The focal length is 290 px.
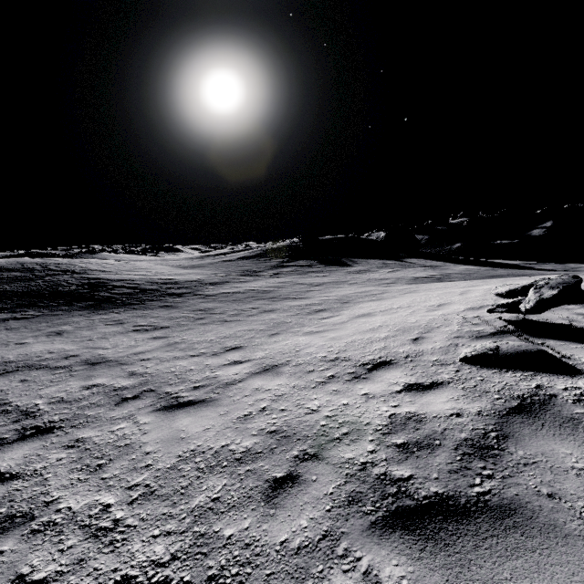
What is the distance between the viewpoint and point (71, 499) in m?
3.30

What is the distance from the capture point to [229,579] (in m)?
2.21

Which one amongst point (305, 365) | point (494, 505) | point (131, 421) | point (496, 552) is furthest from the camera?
point (305, 365)

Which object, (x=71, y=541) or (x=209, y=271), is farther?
(x=209, y=271)

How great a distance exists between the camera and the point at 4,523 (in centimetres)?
310

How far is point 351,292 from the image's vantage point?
14.0 m

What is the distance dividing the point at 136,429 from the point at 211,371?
2150mm

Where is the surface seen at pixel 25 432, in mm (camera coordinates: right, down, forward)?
(-4463, 2357, 4883)

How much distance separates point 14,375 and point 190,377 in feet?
16.0

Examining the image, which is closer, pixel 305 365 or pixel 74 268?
pixel 305 365

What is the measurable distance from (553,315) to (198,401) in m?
6.90

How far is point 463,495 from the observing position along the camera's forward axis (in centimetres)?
245

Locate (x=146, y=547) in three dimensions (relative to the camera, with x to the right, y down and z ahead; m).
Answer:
(-1.29, 2.27, 2.60)

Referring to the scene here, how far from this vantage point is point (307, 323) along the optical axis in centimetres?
946

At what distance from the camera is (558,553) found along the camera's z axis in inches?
76.6

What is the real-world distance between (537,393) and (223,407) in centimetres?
424

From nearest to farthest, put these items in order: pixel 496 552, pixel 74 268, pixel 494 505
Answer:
pixel 496 552, pixel 494 505, pixel 74 268

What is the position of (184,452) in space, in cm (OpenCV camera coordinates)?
(-137, 205, 374)

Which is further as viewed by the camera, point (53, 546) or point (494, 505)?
point (53, 546)

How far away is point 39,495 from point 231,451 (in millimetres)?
2289

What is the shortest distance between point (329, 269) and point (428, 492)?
20.6 metres

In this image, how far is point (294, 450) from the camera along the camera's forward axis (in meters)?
3.37

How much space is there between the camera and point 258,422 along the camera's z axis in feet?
13.2
